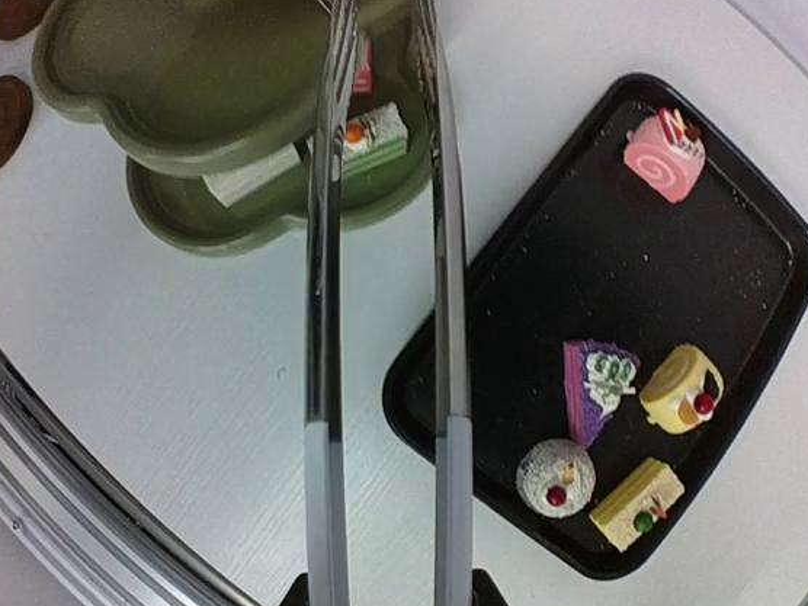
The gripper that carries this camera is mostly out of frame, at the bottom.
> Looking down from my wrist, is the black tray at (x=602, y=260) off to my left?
No
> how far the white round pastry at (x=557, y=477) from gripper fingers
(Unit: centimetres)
24.6
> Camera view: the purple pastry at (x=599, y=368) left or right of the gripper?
right
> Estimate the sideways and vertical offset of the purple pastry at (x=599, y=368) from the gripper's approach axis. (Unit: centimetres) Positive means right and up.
13.4, -6.3
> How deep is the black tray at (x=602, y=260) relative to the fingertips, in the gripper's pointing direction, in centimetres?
27.2
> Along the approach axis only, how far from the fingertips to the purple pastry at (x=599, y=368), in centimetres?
20.4
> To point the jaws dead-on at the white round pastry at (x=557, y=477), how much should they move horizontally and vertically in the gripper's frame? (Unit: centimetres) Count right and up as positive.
10.9, -13.1
